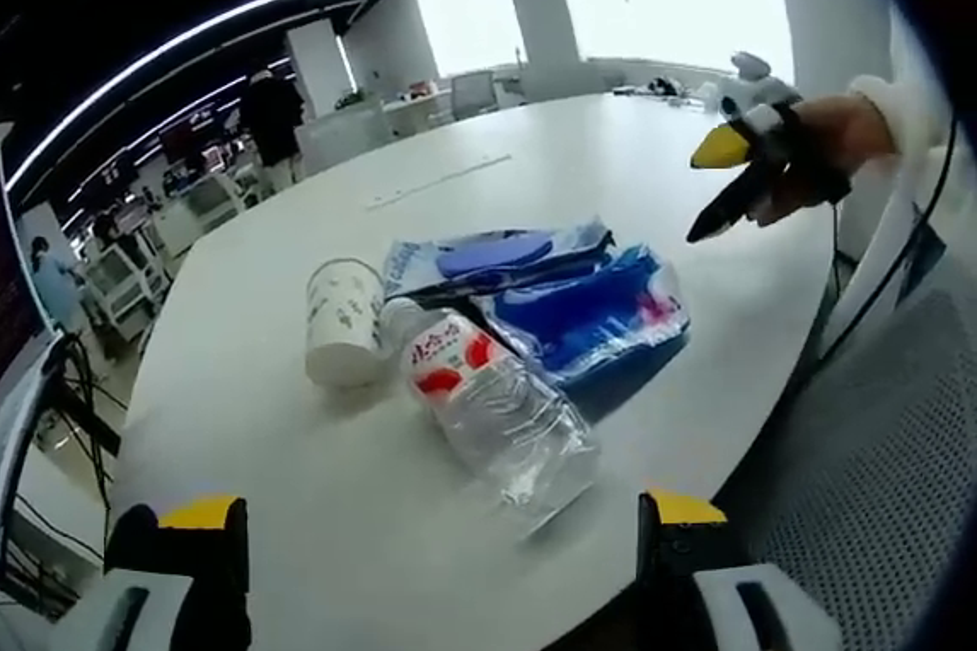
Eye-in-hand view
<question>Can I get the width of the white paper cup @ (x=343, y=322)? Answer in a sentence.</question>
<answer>The white paper cup @ (x=343, y=322) measures 0.052 m across.</answer>
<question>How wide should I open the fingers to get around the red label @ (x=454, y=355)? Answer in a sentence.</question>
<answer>Width-wise, the red label @ (x=454, y=355) comes in at 0.044 m.</answer>
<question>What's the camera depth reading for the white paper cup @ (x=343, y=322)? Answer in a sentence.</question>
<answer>As far as I can tell, the white paper cup @ (x=343, y=322) is 0.236 m from the camera.</answer>
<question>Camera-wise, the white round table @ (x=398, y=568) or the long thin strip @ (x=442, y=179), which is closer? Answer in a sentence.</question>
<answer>Of the white round table @ (x=398, y=568) and the long thin strip @ (x=442, y=179), nearest the camera position is the white round table.</answer>
